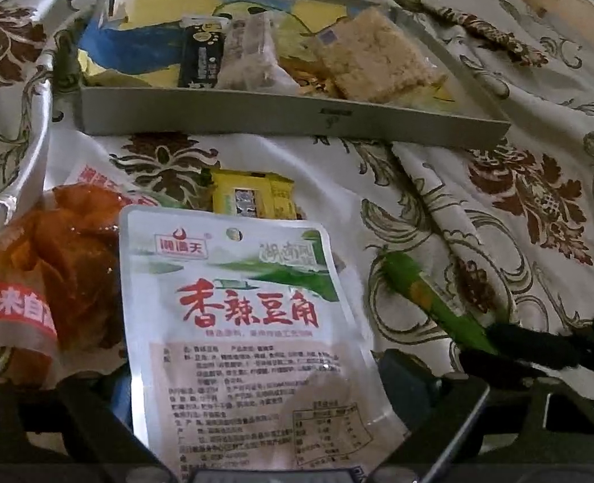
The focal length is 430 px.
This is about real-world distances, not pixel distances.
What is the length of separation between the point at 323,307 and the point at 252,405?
50 mm

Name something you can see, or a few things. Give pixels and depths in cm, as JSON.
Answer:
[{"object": "white snack pouch", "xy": [245, 314], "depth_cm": 14.4}]

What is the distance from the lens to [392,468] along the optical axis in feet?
0.20

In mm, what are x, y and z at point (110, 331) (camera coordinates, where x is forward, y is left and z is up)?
(161, 78, -38)

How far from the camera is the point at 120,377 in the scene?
4.21 inches

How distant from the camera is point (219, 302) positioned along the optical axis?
0.471 feet

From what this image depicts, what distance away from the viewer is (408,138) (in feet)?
1.05

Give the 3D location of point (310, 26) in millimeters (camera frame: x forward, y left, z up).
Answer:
(427, -18, 239)

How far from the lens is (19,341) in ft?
0.36

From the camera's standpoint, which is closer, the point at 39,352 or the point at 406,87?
the point at 39,352

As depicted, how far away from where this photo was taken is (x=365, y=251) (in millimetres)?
257

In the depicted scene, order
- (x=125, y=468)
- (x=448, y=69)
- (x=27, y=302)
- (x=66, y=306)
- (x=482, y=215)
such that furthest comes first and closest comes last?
(x=448, y=69) → (x=482, y=215) → (x=66, y=306) → (x=27, y=302) → (x=125, y=468)

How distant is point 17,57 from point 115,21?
0.11 m

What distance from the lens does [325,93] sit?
12.28 inches

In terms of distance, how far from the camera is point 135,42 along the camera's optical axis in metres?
0.32

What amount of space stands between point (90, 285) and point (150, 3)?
352 millimetres

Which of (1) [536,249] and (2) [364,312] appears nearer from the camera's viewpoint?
(2) [364,312]
